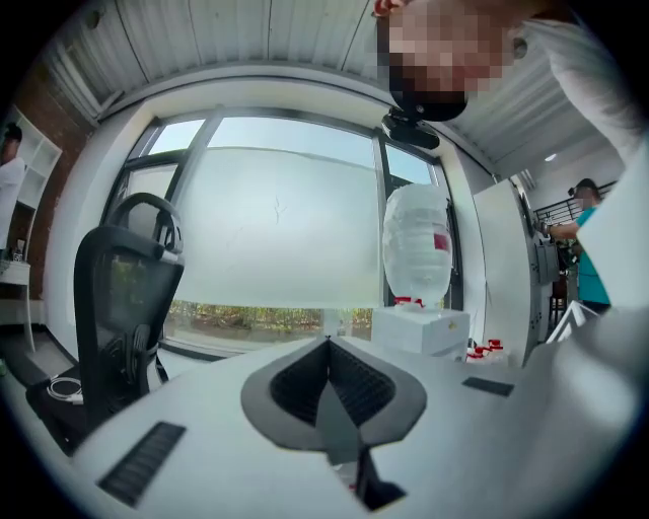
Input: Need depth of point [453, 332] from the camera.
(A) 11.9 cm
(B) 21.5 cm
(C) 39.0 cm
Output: (C)
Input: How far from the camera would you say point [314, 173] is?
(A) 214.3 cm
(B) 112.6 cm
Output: (B)
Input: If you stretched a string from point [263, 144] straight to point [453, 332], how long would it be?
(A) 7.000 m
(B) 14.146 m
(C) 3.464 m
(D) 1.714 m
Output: (D)
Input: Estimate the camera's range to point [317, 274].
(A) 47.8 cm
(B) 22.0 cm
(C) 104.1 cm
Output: (C)
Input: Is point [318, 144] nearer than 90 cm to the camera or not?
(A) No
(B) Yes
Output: (A)
